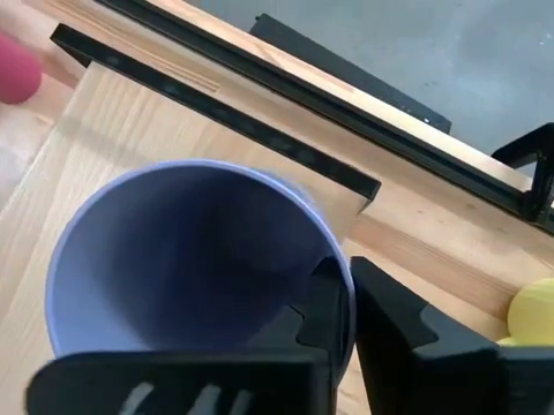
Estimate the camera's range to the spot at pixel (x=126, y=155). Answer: 23.8 cm from the camera.
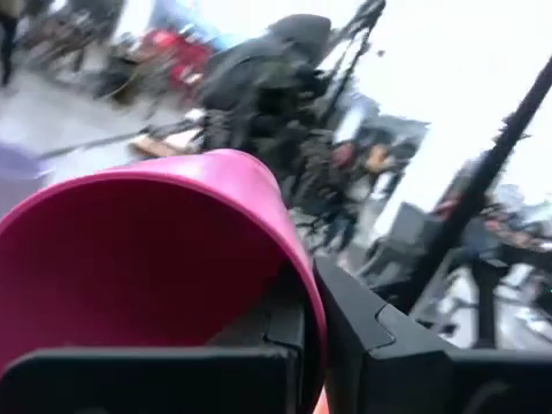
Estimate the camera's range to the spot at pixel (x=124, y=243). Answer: 12.8 cm from the camera.
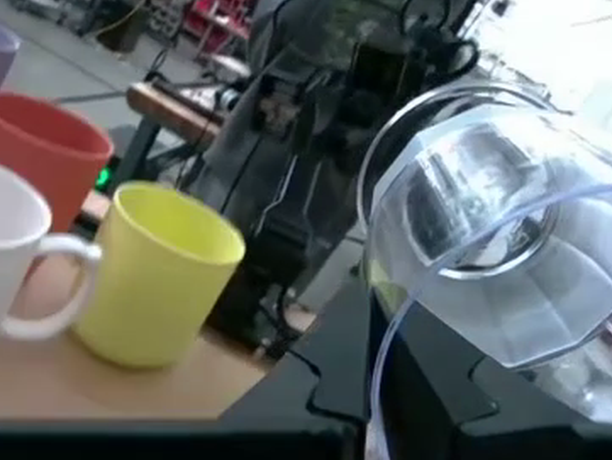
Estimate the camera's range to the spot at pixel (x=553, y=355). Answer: 14.2 cm from the camera.
